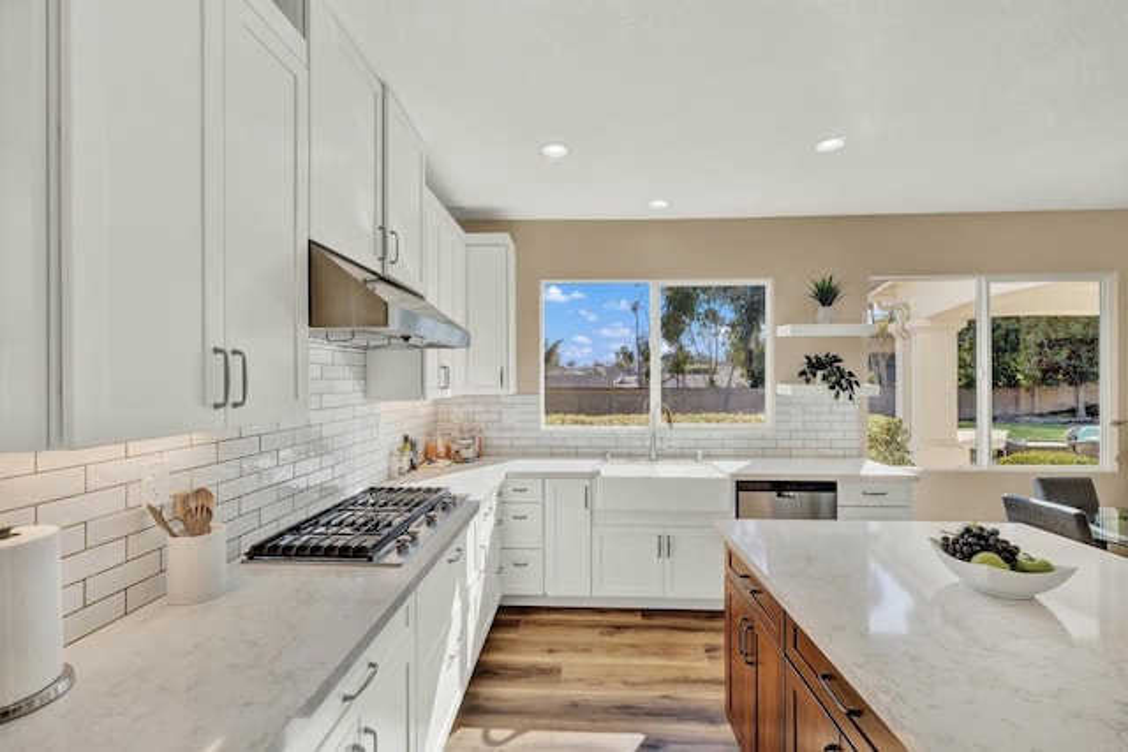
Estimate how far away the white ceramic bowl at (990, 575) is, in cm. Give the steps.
Edge pixels: (929, 543), (1075, 572)
Real size: about 37.7 cm
Apparent size = sqrt((1075 - 929)^2 + (572 - 543)^2) = 149 px
Focal length: about 520 px
Depth = focal length * real size / apparent size = 520 * 37.7 / 149 = 131.6 cm
